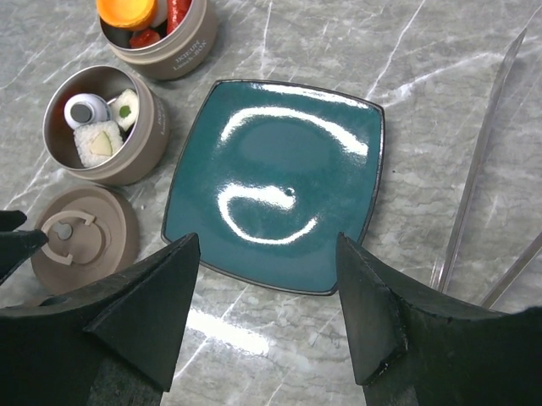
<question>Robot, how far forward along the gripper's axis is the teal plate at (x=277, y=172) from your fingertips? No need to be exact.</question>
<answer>Roughly 0.13 meters</answer>
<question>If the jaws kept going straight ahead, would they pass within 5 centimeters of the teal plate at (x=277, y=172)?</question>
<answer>No</answer>
